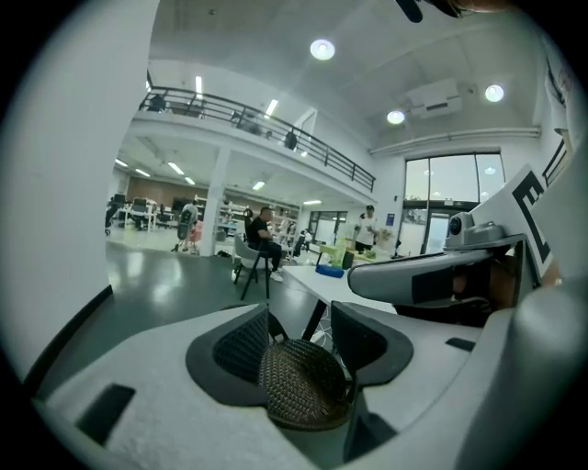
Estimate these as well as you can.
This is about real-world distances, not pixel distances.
Q: distance between the spot at <255, 254> and the spot at <393, 202>? Reply in plain English.
A: Somewhere around 5.29 metres.
Q: What's the distance to the spot at <414, 195> from the camera position? Reply in plain English.
A: Approximately 4.05 metres.
Q: Find the railed mezzanine. Give the pixel, then the depth in meters.
A: <262, 124>, 3.03 metres
